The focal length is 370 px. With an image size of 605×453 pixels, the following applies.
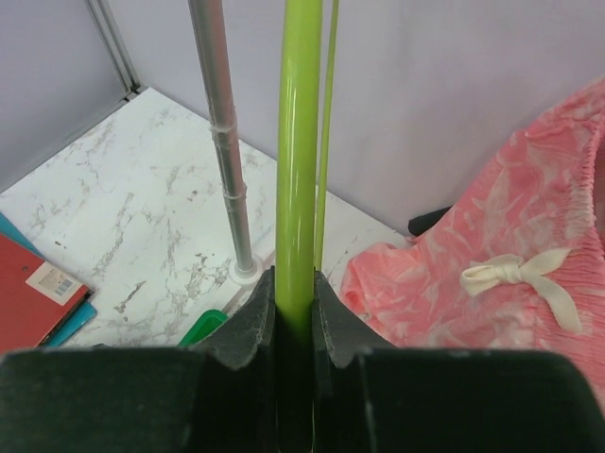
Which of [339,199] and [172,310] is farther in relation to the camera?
[339,199]

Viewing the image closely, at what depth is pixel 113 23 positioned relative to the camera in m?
0.739

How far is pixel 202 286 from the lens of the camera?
0.610 metres

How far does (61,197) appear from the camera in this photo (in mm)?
684

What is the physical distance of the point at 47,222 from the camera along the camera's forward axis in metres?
0.656

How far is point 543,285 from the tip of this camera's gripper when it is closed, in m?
0.188

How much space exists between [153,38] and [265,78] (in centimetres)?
27.3

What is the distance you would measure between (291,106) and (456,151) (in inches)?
17.76

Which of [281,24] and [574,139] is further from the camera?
[281,24]

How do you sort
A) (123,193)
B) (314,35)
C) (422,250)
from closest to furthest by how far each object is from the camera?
(314,35), (422,250), (123,193)

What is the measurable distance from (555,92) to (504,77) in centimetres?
5.1

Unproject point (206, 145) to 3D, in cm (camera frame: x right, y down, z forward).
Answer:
(-19.4, -16.8, 76.1)

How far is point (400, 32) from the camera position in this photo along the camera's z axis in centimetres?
42.1

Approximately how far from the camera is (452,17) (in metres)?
0.378

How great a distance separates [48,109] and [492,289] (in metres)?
0.862

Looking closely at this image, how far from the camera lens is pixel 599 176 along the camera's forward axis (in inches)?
9.69

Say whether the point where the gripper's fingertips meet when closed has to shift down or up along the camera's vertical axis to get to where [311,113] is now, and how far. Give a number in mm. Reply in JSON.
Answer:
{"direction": "up", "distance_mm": 52}

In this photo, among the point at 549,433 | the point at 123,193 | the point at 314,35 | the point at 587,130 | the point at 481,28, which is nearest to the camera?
the point at 549,433

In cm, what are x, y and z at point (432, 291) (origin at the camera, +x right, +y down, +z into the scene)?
(16.9, 8.2, 47.3)

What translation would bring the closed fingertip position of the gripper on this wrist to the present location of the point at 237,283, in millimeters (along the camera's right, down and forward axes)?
(-99, 69, 443)

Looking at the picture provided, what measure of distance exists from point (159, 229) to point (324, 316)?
0.621 m

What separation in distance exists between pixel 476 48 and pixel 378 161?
23.2cm

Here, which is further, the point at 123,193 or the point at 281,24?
the point at 123,193

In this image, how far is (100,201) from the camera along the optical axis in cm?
68.3

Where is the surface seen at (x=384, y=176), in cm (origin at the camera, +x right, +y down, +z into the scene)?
(13.8, -8.3, 61.2)

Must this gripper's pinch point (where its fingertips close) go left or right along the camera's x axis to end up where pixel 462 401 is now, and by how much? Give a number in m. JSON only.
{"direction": "right", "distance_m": 0.016}

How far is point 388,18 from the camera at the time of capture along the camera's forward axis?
16.42 inches
